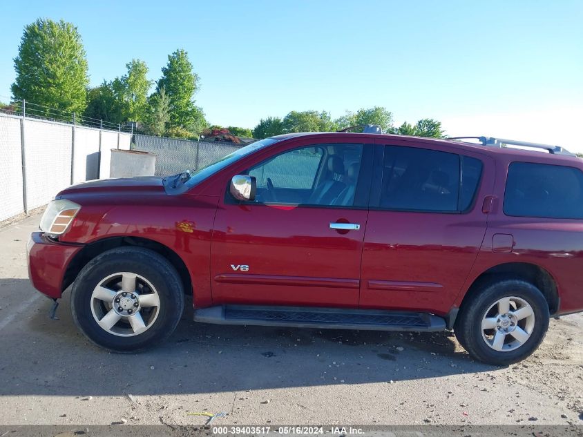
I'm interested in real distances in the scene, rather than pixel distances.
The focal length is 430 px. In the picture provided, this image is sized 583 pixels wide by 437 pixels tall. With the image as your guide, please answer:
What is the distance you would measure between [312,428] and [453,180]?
242 centimetres

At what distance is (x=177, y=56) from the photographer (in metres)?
56.2

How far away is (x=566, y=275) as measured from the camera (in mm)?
3933

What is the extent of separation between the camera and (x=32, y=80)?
47.3 meters

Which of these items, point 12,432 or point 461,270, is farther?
point 461,270

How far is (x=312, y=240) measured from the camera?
3574 millimetres

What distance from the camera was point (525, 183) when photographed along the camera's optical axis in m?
3.96

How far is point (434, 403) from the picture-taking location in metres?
3.25

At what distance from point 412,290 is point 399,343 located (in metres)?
0.81

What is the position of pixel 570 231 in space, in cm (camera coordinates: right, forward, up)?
(255, 389, -12)

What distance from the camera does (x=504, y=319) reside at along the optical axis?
155 inches

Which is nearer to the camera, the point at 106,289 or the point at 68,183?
the point at 106,289

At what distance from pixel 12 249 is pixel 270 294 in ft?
14.9

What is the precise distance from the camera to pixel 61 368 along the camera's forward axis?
10.8ft

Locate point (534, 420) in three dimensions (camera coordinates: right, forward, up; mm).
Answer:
(1788, 3137, -1490)

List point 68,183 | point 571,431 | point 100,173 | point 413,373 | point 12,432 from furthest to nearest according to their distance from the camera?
point 100,173 → point 68,183 → point 413,373 → point 571,431 → point 12,432

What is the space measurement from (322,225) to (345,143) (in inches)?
32.2

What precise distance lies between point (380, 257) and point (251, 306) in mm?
1203

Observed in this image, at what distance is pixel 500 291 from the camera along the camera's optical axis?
3.85 meters

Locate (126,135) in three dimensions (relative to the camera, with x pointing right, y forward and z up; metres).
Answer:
(-6.95, 17.91, 3.48)

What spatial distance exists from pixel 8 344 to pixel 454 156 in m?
4.19

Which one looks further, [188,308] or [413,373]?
[188,308]

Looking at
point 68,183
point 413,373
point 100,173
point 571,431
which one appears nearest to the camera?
point 571,431
